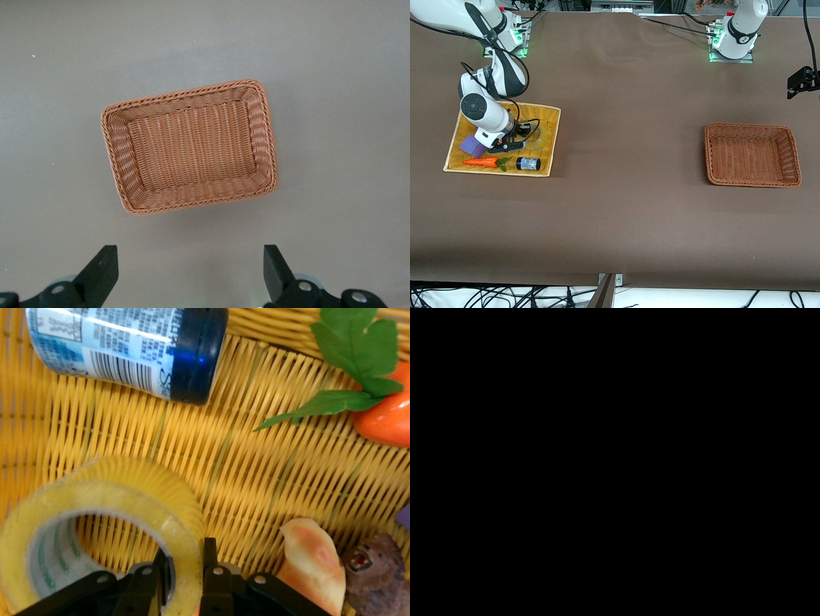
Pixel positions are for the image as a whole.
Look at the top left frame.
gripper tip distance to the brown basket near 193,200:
39 cm
